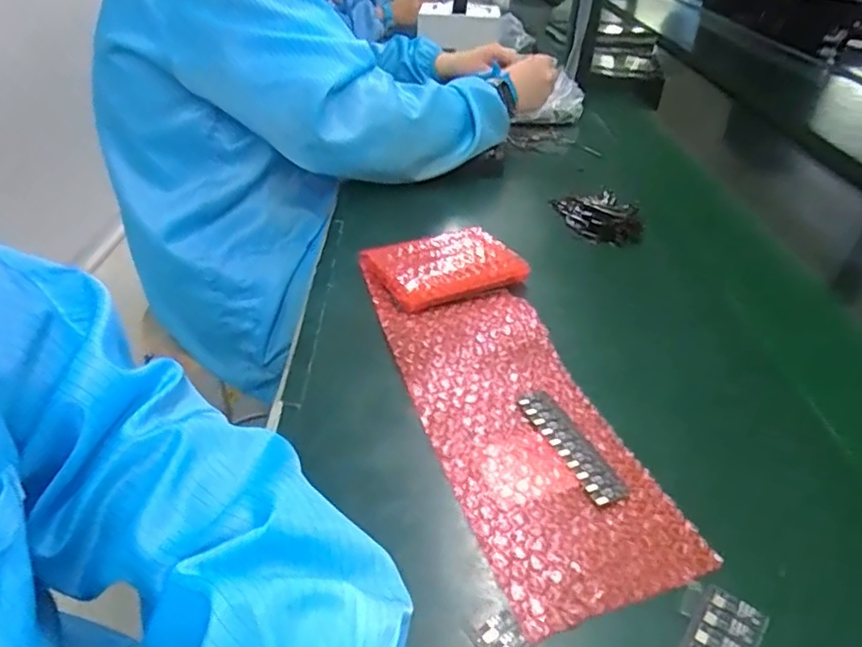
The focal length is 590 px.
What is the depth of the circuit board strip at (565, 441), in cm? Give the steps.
Opposite edges: (527, 393), (615, 503)
Actual size ≈ 9.3 cm
Apparent size = sqrt((615 - 527)^2 + (503 - 393)^2) = 141 px
Depth = focal length * actual size / apparent size = 590 * 9.3 / 141 = 38.9 cm
